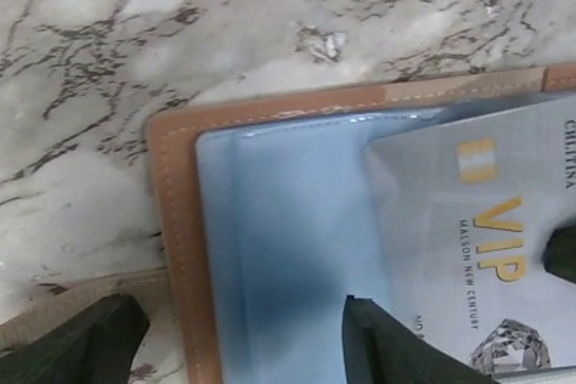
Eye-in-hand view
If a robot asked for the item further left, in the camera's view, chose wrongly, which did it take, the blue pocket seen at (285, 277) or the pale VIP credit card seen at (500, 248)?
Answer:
the pale VIP credit card
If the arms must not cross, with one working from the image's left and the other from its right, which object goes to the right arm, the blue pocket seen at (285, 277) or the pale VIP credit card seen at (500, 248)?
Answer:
the pale VIP credit card
